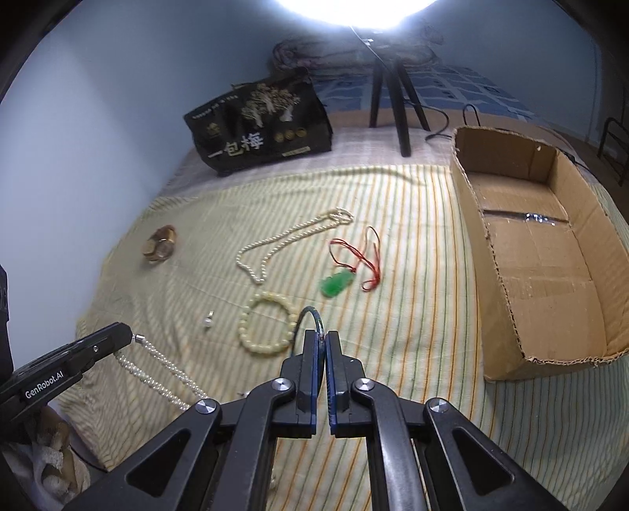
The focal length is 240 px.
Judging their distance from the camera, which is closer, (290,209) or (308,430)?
(308,430)

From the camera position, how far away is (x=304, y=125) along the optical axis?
0.325 meters

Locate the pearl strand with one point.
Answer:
[157,367]

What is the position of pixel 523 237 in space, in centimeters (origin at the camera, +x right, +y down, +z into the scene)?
(20.7, -3.6, 17.4)

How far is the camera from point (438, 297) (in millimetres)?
177

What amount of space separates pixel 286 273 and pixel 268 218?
0.309ft

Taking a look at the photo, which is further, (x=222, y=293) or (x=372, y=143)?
(x=372, y=143)

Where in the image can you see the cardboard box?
(550, 275)

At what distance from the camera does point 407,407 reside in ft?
0.226

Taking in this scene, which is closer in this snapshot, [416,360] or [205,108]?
[416,360]

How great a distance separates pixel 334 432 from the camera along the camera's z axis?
0.216 ft

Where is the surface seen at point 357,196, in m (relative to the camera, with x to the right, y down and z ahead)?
(0.048, -0.089, 0.269)

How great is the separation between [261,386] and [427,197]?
9.90 inches

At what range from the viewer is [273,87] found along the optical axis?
0.280 metres

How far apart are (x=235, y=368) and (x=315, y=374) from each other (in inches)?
5.26

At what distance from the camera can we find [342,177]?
297 millimetres

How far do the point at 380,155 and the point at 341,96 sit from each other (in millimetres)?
447

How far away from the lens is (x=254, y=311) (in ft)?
0.716

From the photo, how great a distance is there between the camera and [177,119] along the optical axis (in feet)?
1.572
